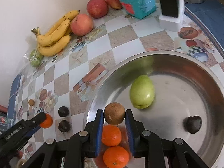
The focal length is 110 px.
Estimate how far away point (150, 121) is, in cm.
16.1
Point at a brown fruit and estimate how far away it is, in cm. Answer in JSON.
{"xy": [114, 113], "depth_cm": 11.0}
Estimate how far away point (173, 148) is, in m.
0.060
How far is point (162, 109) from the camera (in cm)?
16.0
